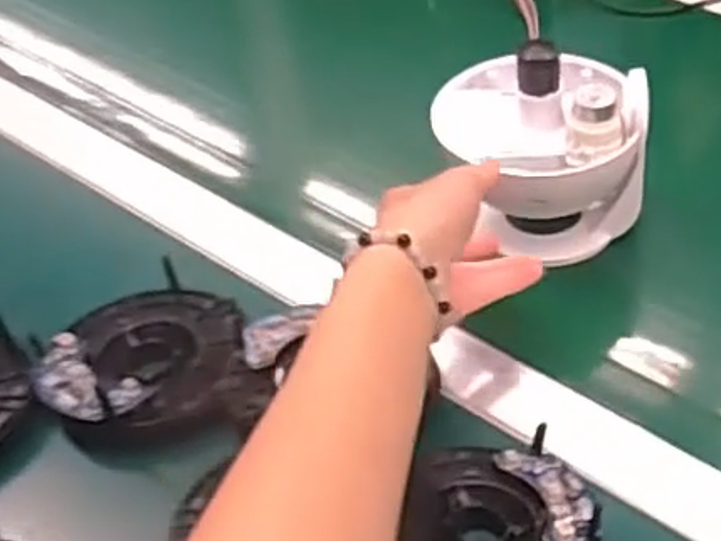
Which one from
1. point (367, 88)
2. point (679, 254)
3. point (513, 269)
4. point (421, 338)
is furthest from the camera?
point (367, 88)

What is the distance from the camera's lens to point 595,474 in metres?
0.458

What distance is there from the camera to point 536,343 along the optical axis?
24.56 inches

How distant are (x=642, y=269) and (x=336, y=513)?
605 mm

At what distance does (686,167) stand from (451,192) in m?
0.469

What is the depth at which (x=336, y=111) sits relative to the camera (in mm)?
1188

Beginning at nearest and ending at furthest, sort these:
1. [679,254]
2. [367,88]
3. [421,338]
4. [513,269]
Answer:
[421,338], [513,269], [679,254], [367,88]

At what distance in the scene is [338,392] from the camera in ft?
1.147

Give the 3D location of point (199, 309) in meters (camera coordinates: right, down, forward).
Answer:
(-0.084, 0.022, 0.575)

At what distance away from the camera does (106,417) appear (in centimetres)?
50.7

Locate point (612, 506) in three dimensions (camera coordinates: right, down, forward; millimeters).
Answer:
(112, 106, 441)

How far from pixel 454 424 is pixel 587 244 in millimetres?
174

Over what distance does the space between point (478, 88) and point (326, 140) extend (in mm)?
612

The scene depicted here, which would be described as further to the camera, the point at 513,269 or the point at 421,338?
the point at 513,269

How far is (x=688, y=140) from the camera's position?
83.9 cm

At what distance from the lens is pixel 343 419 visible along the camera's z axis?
342 mm

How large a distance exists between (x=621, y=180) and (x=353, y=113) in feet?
2.095

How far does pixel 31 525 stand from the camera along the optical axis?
0.514m

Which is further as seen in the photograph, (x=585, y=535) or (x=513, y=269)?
(x=513, y=269)

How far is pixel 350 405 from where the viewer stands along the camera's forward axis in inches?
13.68

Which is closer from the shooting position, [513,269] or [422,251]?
[422,251]

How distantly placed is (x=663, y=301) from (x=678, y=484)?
0.428 meters

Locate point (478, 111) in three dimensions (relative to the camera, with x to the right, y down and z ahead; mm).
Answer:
(67, -89, 579)
